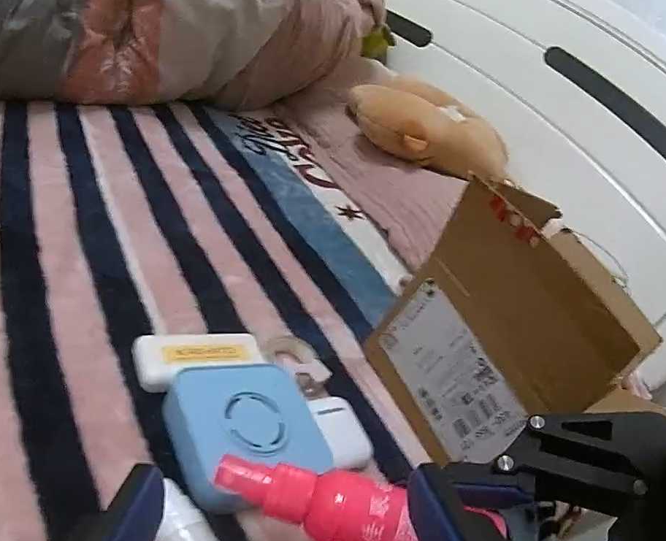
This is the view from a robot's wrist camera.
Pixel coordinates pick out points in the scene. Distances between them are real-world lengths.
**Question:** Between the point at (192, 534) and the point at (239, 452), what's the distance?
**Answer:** Measured point to point, the point at (192, 534) and the point at (239, 452) are 2.0 inches apart.

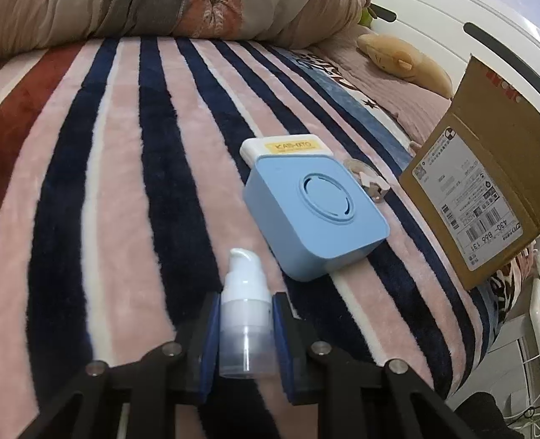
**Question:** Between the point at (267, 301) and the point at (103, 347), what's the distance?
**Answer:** Measured point to point, the point at (267, 301) and the point at (103, 347) are 3.0 inches apart.

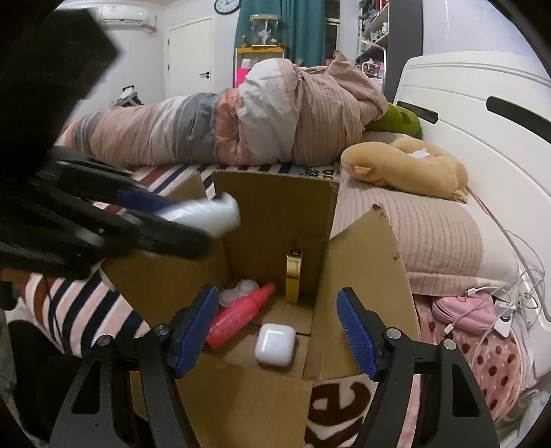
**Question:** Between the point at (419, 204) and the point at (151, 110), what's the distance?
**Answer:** Measured point to point, the point at (419, 204) and the point at (151, 110) are 32.6 inches apart.

